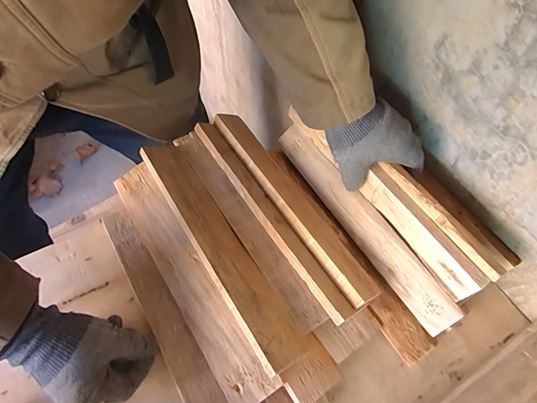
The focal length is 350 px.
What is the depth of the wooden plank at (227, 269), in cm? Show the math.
Edges: (145, 149), (290, 365)
Real span ≈ 34.1 cm
Span in pixels = √((290 - 145)² + (365 - 149)²) = 260 px
Distance = focal length · real span / span in pixels = 350 · 34.1 / 260 = 45.9 cm
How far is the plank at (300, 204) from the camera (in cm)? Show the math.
Edges: (224, 114), (370, 301)
Real span ≈ 33.5 cm
Span in pixels = √((370 - 224)² + (301 - 114)²) = 237 px
Distance = focal length · real span / span in pixels = 350 · 33.5 / 237 = 49.5 cm
